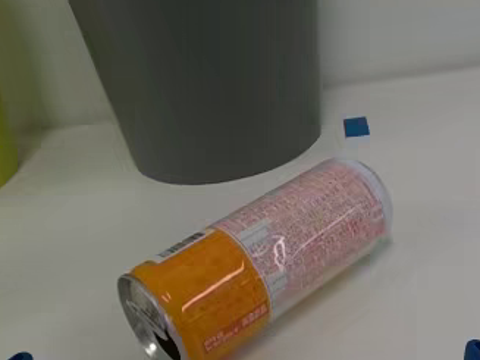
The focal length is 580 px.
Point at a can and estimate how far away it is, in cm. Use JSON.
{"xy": [187, 307], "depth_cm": 22.7}
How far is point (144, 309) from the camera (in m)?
0.240
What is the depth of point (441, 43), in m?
0.536
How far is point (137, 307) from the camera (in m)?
0.247
